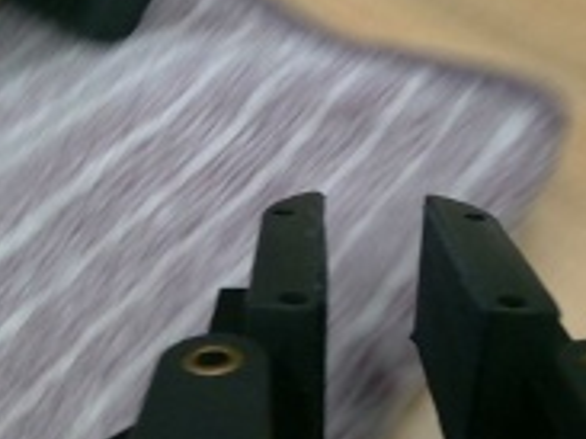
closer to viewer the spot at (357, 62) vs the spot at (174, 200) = spot at (174, 200)
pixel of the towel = (40, 216)
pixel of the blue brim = Not in frame
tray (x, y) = Tray not visible
